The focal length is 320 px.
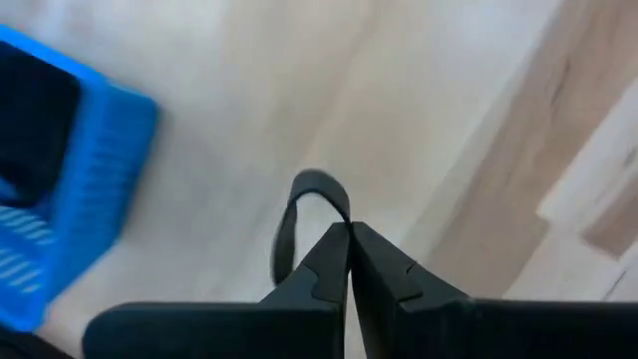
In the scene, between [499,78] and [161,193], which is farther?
[161,193]

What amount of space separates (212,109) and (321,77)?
0.183ft

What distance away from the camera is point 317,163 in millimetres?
157

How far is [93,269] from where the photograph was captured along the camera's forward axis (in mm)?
189

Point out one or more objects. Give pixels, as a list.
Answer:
- black rubber band (298, 199)

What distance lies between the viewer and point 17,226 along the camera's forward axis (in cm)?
16.5

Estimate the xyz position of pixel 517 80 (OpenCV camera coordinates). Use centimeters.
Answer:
(8.4, -4.4, 13.7)

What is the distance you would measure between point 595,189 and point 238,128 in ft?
0.542

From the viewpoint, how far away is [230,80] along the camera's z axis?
0.508ft

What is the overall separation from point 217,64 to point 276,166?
0.056 metres

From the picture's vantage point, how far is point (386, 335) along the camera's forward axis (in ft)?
0.219

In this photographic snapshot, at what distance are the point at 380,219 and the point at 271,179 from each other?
57 mm

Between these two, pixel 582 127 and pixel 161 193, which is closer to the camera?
pixel 582 127

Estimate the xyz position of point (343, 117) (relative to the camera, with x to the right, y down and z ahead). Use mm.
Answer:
(10, -30, 150)

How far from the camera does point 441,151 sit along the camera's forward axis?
147 mm

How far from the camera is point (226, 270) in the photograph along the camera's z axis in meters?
0.176

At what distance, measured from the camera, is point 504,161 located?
144mm
